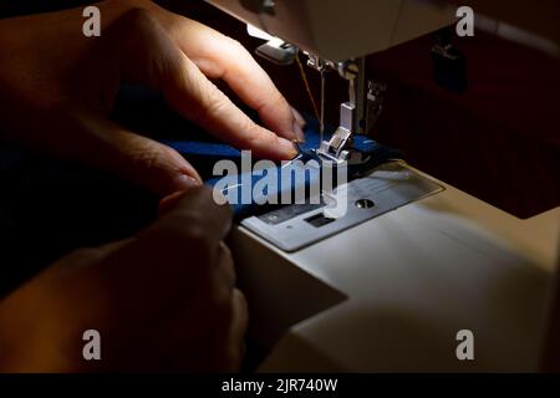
Guess how far the metal machine part at pixel 356,199 is from the lens. Use meters. A rough figure will do. Return JSON.
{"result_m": 0.66}
